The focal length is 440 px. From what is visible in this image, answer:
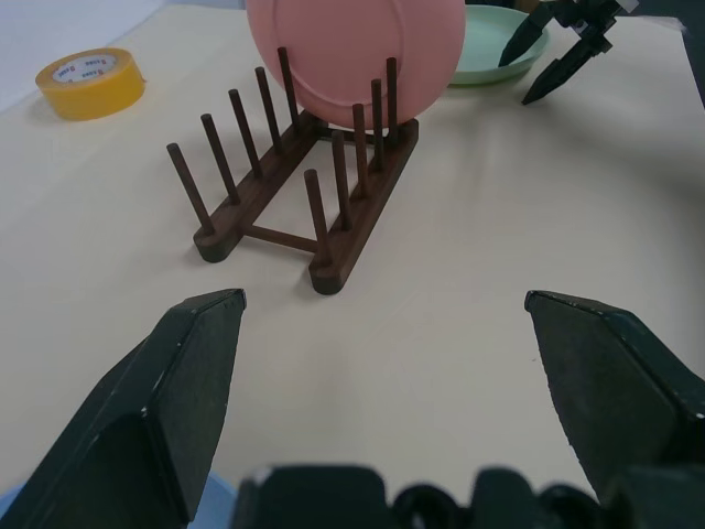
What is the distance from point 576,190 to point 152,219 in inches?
12.85

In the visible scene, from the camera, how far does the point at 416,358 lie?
0.24m

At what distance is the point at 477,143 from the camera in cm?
37.5

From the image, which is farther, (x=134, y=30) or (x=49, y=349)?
(x=134, y=30)

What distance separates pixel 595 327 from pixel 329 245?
0.22m

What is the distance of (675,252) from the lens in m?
0.28

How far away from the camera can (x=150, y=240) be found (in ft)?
1.06

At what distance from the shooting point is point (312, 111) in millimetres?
364

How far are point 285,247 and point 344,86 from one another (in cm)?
13.4

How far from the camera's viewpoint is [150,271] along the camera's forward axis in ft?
0.99

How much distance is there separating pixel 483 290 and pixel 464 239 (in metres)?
0.04

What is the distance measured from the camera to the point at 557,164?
1.145 ft

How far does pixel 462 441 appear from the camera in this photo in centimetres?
21.2

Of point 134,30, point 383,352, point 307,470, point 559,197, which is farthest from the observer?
point 134,30

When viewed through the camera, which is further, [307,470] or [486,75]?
[486,75]

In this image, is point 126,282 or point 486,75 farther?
point 486,75

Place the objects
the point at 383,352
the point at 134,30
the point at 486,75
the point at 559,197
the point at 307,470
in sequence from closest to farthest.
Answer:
the point at 307,470 → the point at 383,352 → the point at 559,197 → the point at 486,75 → the point at 134,30

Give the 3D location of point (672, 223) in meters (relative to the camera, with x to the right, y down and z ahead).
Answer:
(0.222, -0.030, 0.299)

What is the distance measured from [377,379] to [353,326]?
0.123 feet

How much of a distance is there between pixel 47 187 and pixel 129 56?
0.625 ft

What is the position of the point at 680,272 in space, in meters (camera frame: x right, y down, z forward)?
(0.206, 0.004, 0.271)

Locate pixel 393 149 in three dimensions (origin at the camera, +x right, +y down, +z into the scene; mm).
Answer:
(33, -93, 349)

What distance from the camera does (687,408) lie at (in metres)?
0.06
